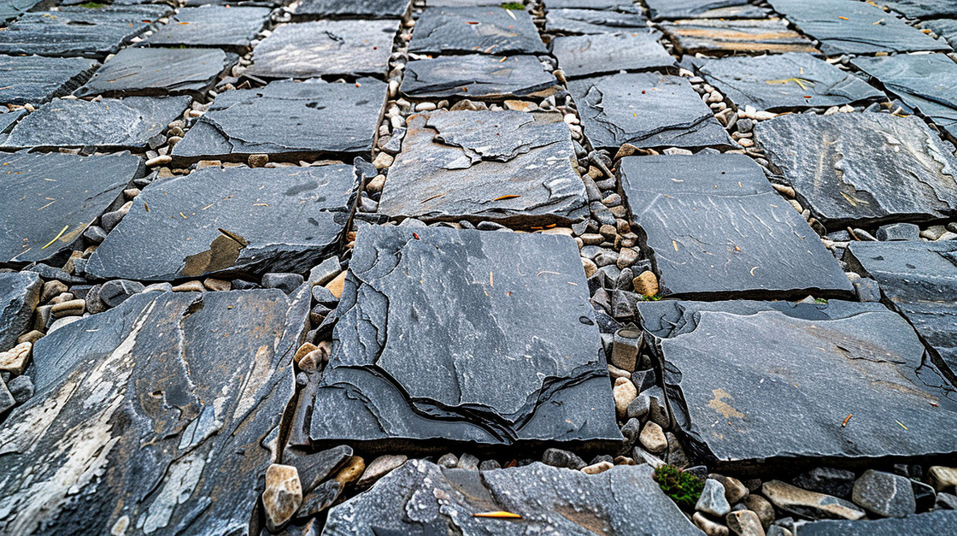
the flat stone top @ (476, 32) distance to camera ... 152 centimeters.
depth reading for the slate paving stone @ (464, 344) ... 75 centimeters.
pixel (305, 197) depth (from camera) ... 98 centimeters.
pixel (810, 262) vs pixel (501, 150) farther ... Pixel (501, 150).
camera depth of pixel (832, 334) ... 76 centimeters.
